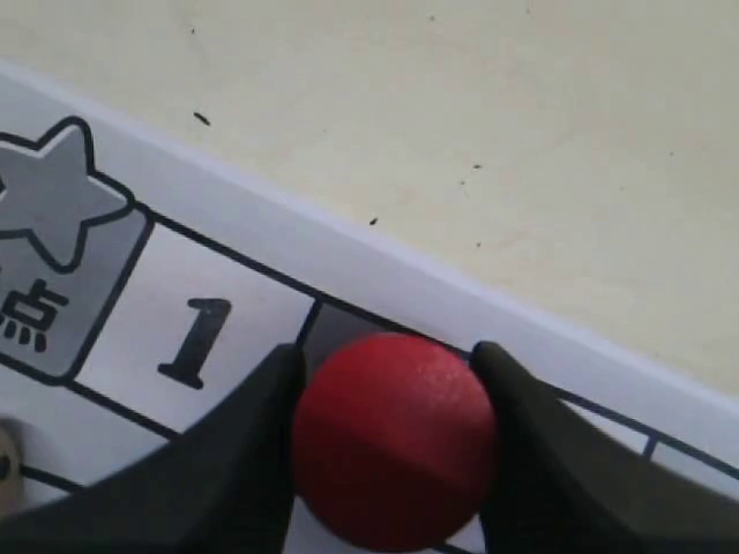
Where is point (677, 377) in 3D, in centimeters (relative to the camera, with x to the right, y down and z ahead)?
(8.0, 3.2, 15.0)

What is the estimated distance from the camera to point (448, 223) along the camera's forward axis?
0.495 feet

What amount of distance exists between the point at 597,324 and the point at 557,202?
34 millimetres

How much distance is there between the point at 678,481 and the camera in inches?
2.64

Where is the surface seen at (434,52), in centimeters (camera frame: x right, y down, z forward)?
(1.8, -5.5, 15.5)

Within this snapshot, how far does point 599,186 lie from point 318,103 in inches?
3.10

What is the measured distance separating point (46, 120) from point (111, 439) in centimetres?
8.2

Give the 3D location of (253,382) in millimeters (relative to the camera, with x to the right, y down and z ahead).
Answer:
(-19, 22, 96)

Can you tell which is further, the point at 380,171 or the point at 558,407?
the point at 380,171

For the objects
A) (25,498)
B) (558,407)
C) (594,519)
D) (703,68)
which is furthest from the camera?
(703,68)

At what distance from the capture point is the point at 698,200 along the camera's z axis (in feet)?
0.51

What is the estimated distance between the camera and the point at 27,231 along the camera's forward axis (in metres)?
0.14

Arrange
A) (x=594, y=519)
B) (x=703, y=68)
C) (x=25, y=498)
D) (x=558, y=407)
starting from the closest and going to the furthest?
(x=594, y=519)
(x=558, y=407)
(x=25, y=498)
(x=703, y=68)

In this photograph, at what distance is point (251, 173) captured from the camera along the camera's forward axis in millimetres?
149

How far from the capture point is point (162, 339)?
144 millimetres

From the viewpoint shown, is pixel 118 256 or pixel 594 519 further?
pixel 118 256

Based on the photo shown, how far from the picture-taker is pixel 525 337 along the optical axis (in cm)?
14.9

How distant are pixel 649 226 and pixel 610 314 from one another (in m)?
0.03

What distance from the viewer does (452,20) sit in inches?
6.17

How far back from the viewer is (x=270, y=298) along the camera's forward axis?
0.480ft

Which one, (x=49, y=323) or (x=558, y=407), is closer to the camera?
(x=558, y=407)

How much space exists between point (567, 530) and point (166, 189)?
4.78 inches

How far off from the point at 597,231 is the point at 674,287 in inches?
0.99
